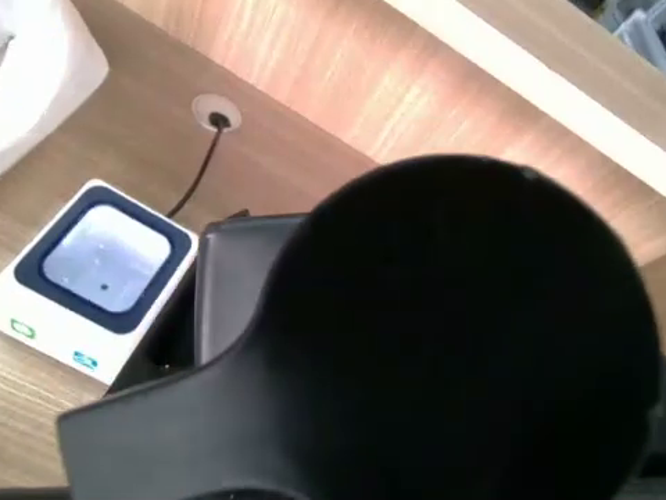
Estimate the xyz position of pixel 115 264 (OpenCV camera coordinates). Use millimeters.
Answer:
(-170, 11, 350)

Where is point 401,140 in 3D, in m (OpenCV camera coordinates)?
(0.078, -0.125, 0.510)

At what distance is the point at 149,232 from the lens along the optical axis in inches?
14.82

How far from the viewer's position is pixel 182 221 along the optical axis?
16.13 inches

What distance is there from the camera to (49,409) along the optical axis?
0.967 feet

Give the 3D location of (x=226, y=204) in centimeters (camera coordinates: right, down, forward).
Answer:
(-10.5, -4.5, 44.3)

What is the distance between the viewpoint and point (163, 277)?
1.199 ft

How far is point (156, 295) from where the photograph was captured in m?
0.352

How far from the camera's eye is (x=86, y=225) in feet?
1.153

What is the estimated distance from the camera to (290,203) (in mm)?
481

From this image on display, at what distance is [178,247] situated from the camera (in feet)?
1.252

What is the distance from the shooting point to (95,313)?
0.324 m

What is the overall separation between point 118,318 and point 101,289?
0.026 metres
